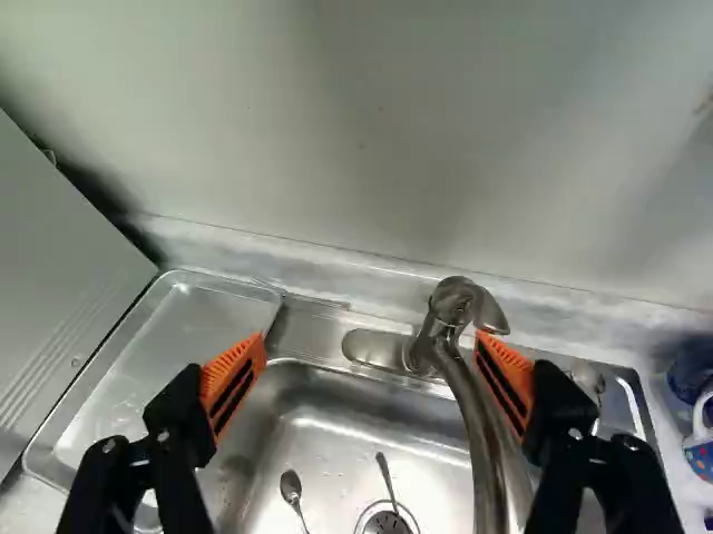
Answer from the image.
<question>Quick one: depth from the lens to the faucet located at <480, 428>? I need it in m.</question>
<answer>Close to 0.184 m.</answer>
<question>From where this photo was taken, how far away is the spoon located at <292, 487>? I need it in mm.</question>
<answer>It's roughly 483 mm from the lens.</answer>
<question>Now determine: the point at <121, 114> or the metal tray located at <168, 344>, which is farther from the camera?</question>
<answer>The metal tray located at <168, 344> is further.</answer>
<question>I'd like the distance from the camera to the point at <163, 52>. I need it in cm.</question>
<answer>23.8 cm, roughly.</answer>
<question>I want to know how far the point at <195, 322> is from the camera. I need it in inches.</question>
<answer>Estimated at 17.5 in.</answer>
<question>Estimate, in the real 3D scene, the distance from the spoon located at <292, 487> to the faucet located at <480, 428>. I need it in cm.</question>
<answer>~46.2 cm</answer>
